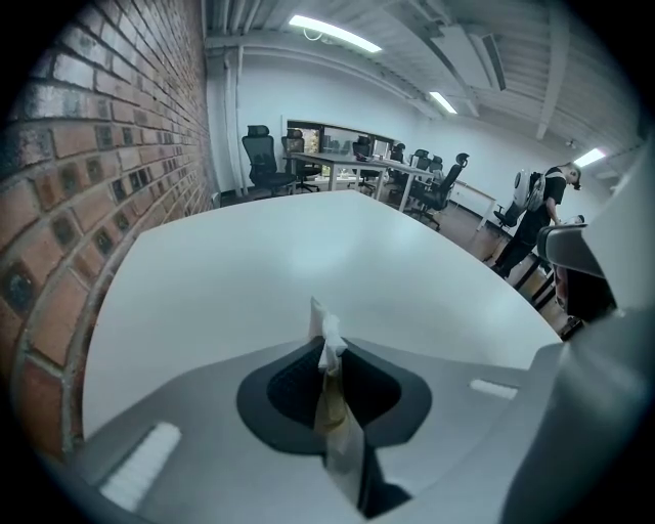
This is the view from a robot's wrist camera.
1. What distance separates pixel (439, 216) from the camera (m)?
2.745 m
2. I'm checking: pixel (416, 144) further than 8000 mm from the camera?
No
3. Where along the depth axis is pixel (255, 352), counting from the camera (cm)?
10.2 cm
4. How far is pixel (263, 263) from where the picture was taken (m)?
0.178 m
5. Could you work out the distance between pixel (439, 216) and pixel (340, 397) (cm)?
366.9 cm
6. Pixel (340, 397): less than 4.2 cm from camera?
No
